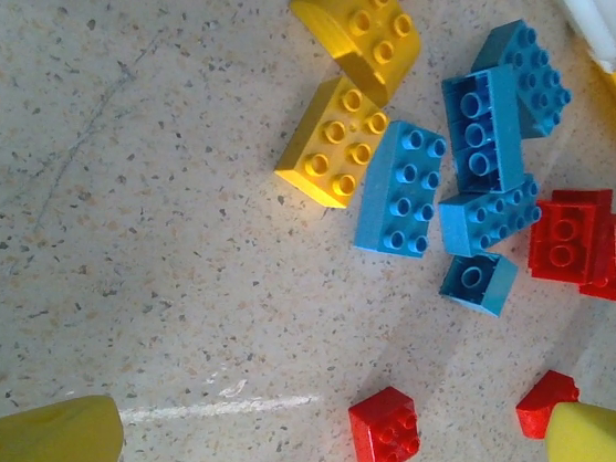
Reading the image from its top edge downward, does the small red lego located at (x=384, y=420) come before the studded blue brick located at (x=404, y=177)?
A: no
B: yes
A
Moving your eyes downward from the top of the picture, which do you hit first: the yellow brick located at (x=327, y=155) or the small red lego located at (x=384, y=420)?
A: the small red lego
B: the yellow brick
B
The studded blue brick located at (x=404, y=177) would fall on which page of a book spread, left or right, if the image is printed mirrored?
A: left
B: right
A
